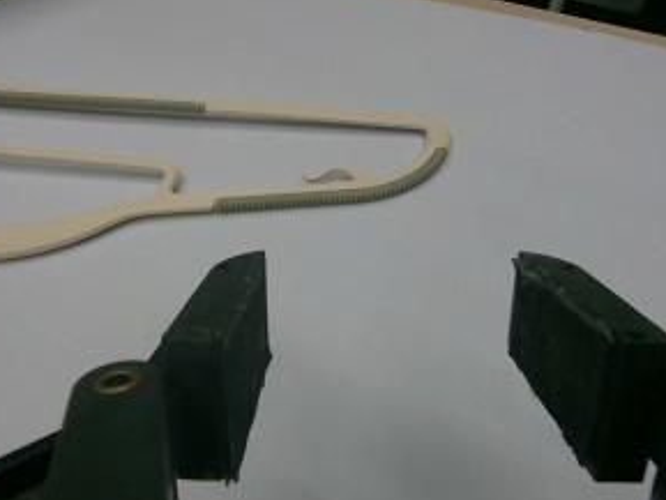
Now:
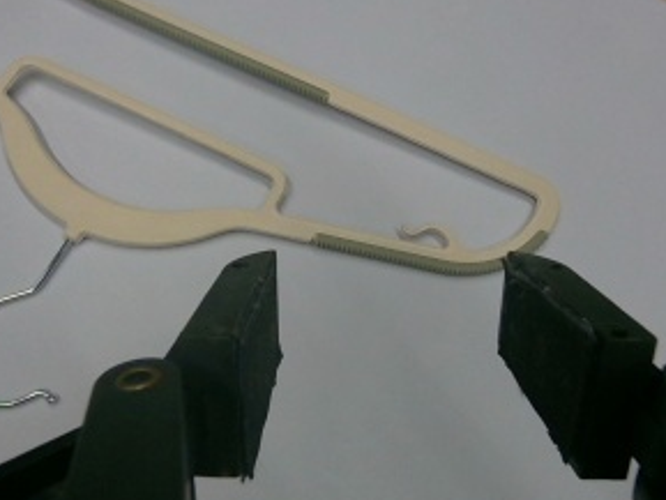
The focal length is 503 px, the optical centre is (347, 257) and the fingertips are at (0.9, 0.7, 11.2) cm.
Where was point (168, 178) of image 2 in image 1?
[53, 197]
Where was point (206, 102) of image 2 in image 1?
[86, 138]
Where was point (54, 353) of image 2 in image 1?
out of view
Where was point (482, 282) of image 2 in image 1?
[400, 200]
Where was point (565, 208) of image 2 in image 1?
[455, 130]
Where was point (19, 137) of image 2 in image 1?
out of view
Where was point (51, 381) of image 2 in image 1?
out of view
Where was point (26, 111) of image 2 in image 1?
out of view
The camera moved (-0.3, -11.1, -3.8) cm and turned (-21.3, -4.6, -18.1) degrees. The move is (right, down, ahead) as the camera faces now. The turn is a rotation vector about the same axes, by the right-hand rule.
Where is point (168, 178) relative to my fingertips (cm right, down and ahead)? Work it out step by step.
In image 1: (53, 197)
Lens distortion: small
Without the rotation = (53, 197) rotated by (21.3, 4.6, 18.1) degrees = (131, -100)
Parallax in y = -100 - 178 = -278 px
Pixels from centre = -100 - 257 = -357 px
Depth = (focal length * move down - pixels from centre * move ahead) / parallax = (503 * (-11.1) - (-357) * (-3.8)) / (-278) = (-5583.3 - 1356.6) / (-278) = -6939.9 / (-278) = 25.0 cm
Right of the camera = (x - centre x) * depth / focal length = (168 - 347) * 25.0 / 503 = -8.9 cm
Down from the camera = (y - centre y) * depth / focal length = (178 - 257) * 25.0 / 503 = -3.9 cm
From the fingertips = (right, down, depth) - fingertips = (-8.9, -3.9, 25.0) - (0.9, 0.7, 11.2) = (-9.8, -4.6, 13.8) cm
Would the fingertips close on that exact spot? no
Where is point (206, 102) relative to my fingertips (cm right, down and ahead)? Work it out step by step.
In image 1: (86, 138)
Lens distortion: small
Without the rotation = (86, 138) rotated by (21.3, 4.6, 18.1) degrees = (176, -167)
Parallax in y = -167 - 102 = -269 px
Pixels from centre = -167 - 257 = -424 px
Depth = (focal length * move down - pixels from centre * move ahead) / parallax = (503 * (-11.1) - (-424) * (-3.8)) / (-269) = (-5583.3 - 1611.2) / (-269) = -7194.5 / (-269) = 26.7 cm
Right of the camera = (x - centre x) * depth / focal length = (206 - 347) * 26.7 / 503 = -7.5 cm
Down from the camera = (y - centre y) * depth / focal length = (102 - 257) * 26.7 / 503 = -8.2 cm
From the fingertips = (right, down, depth) - fingertips = (-7.5, -8.2, 26.7) - (0.9, 0.7, 11.2) = (-8.4, -8.9, 15.5) cm
Would the fingertips close on that exact spot? no
